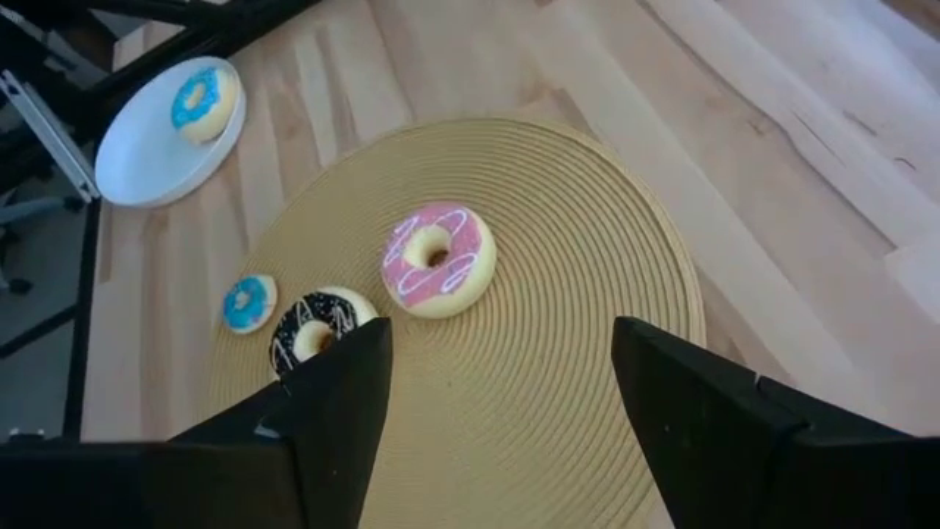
Q1. Is it more than 50 cm in a straight line from the gripper's fingertips to the pink donut at 438,262?
A1. No

Q2. If the robot picked up the blue-iced donut at 250,303, would it need to carry it left or right to reach the pink donut at 438,262?
A2. Right

